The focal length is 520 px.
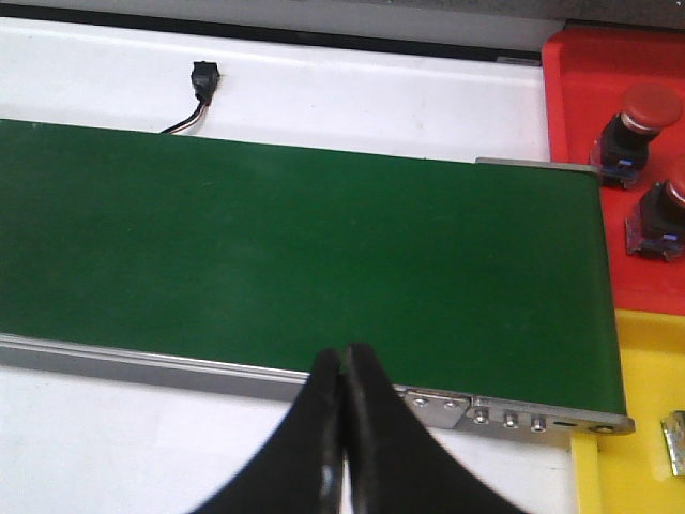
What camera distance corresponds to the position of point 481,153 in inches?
16.75

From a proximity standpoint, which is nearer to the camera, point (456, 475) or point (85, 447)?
point (456, 475)

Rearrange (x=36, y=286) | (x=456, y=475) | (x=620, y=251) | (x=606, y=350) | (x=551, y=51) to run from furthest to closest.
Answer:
(x=551, y=51) → (x=620, y=251) → (x=36, y=286) → (x=606, y=350) → (x=456, y=475)

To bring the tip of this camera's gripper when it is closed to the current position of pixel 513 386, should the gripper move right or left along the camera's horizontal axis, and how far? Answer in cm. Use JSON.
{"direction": "right", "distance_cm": 8.4}

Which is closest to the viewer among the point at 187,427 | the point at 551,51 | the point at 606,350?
the point at 606,350

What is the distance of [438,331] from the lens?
0.925ft

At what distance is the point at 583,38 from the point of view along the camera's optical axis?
433 millimetres

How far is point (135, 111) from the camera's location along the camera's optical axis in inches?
17.80

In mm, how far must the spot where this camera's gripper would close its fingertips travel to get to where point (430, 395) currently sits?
162

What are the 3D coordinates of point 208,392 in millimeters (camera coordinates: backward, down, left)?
(-337, 94, 88)

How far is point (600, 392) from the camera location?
26.4 cm

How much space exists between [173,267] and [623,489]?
288 mm

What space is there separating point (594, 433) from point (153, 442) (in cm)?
25.6

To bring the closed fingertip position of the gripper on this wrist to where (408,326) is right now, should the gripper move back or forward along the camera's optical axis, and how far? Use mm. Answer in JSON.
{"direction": "forward", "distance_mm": 167}

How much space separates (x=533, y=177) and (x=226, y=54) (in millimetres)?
307

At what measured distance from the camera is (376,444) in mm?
76

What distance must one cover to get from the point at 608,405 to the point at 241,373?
0.186m

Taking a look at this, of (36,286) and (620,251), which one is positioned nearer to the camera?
(36,286)

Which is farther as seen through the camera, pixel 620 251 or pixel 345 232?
pixel 620 251

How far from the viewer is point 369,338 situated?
28.1 cm

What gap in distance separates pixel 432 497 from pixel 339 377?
0.037m

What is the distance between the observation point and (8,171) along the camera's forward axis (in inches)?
13.21

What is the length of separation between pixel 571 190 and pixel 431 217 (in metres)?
0.088

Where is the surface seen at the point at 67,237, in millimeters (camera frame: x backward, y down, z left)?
(-314, -5, 165)

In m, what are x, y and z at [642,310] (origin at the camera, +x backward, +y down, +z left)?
(-0.324, 0.039, -0.182)

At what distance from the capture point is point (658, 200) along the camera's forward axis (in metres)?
0.342

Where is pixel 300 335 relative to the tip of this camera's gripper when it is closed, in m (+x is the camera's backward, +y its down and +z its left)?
(-0.165, 0.017, 0.026)
